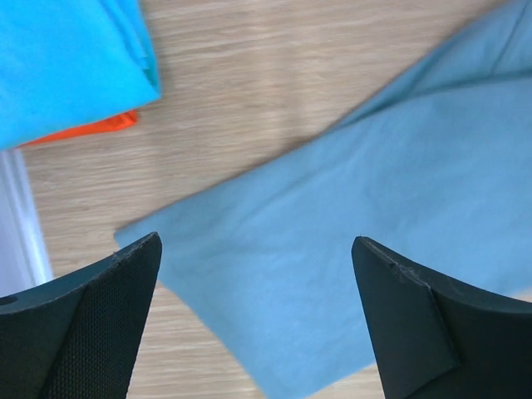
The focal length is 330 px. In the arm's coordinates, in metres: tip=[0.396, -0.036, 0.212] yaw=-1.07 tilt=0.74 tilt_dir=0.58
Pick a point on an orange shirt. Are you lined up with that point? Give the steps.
Orange shirt: at (91, 129)
Where the gripper would land if lowered straight down: (273, 192)
Error right in the image ≈ -0.185 m
Error up in the image ≈ 0.064 m
Image right, in the arm's axes = (cos(yaw), sin(yaw)) = (cos(-1.07), sin(-1.07)) = (0.480, -0.877)
Image up, in the arm's axes = (-sin(yaw), cos(yaw)) = (0.877, 0.480)
Move = error right × image right + error up × image up = -0.185 × (0.480, -0.877) + 0.064 × (0.877, 0.480) = (-0.033, 0.193) m
Goal = tip + move = (0.396, -0.036) + (-0.033, 0.193) = (0.363, 0.157) m
Distance to move = √((-0.033)² + 0.193²) = 0.196 m
Lined up (within 0.02 m)? 0.196 ≥ 0.02, so no
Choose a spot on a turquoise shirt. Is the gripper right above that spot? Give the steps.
Turquoise shirt: at (66, 58)
Where the gripper would land if lowered straight down: (273, 192)
Error right in the image ≈ -0.178 m
Error up in the image ≈ 0.121 m
Image right, in the arm's axes = (cos(yaw), sin(yaw)) = (cos(-1.07), sin(-1.07)) = (0.480, -0.877)
Image up, in the arm's axes = (-sin(yaw), cos(yaw)) = (0.877, 0.480)
Move = error right × image right + error up × image up = -0.178 × (0.480, -0.877) + 0.121 × (0.877, 0.480) = (0.021, 0.214) m
Goal = tip + move = (0.396, -0.036) + (0.021, 0.214) = (0.417, 0.178) m
Distance to move = √(0.021² + 0.214²) = 0.215 m
Lined up (within 0.02 m)? 0.215 ≥ 0.02, so no
